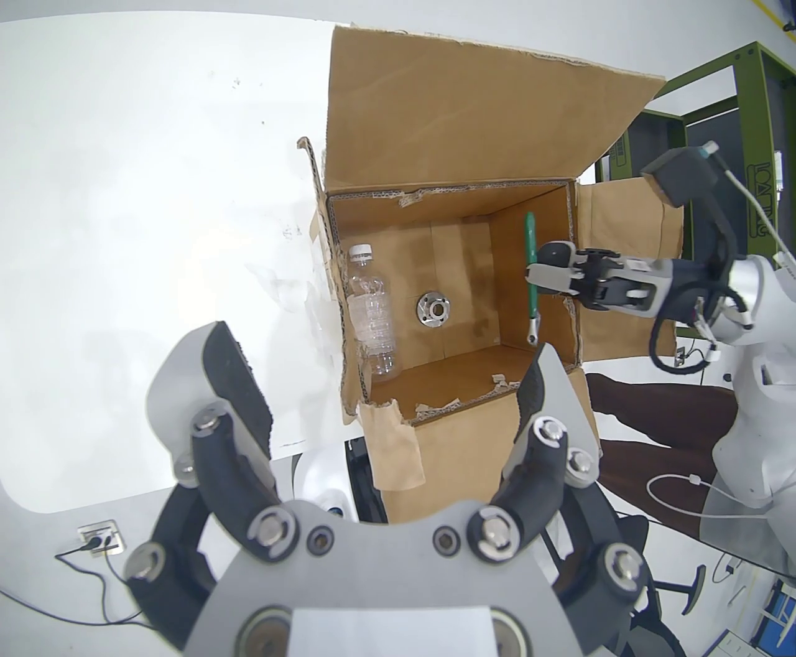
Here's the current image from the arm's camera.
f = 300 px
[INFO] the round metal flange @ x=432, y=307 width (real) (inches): 2.1
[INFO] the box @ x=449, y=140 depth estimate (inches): 9.3
